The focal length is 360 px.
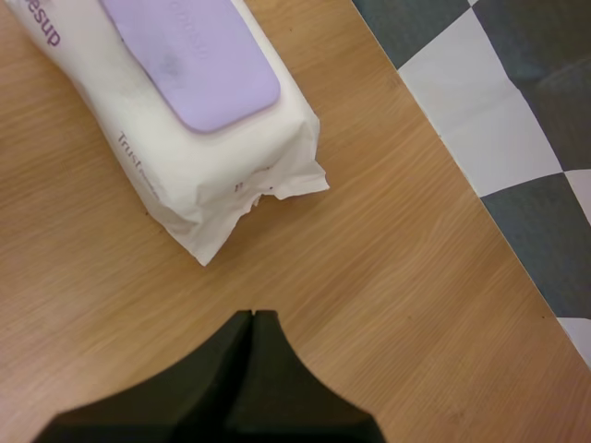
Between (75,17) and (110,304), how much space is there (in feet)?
0.534

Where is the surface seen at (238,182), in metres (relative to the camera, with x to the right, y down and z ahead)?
(-0.035, -0.025, 0.210)

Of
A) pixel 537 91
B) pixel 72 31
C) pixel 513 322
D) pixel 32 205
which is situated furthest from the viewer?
pixel 513 322

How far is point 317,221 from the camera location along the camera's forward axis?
0.291 metres

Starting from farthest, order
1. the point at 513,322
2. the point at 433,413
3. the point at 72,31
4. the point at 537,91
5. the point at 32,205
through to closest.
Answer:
the point at 513,322, the point at 433,413, the point at 537,91, the point at 32,205, the point at 72,31

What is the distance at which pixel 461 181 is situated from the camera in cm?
36.2

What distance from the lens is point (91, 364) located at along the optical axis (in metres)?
0.215

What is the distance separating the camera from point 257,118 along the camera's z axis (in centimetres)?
20.7

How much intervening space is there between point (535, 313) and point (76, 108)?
450 mm

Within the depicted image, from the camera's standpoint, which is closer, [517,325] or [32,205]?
[32,205]

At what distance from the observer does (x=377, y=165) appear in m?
0.324

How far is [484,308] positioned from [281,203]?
0.225 m

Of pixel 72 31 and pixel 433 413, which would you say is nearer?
pixel 72 31

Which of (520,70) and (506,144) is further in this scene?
(506,144)

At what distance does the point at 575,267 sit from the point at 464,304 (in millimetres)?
107

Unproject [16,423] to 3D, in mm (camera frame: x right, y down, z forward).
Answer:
(-156, 110, 198)

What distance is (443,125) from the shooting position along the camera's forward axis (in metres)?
0.354

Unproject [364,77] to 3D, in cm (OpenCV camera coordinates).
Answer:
(6.3, -13.9, 33.7)

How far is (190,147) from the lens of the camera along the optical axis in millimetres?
192

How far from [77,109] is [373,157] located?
0.234 meters

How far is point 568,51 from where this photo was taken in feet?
0.785

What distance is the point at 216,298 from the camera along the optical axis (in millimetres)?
250

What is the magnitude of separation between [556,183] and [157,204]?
0.315m
